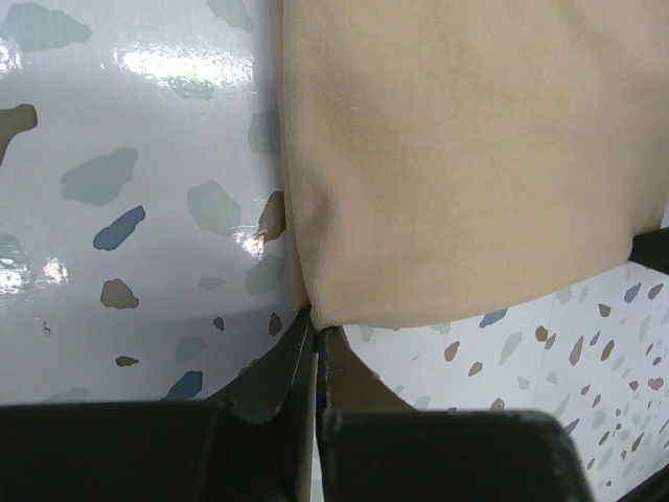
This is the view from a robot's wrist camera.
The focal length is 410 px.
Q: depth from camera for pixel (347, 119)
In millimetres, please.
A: 131 mm
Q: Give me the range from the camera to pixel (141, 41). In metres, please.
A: 0.104 m
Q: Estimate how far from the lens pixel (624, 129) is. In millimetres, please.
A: 199 mm
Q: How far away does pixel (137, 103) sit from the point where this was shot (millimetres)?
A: 107 mm
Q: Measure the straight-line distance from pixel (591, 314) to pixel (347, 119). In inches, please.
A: 8.4 in
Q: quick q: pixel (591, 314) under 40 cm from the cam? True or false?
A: true
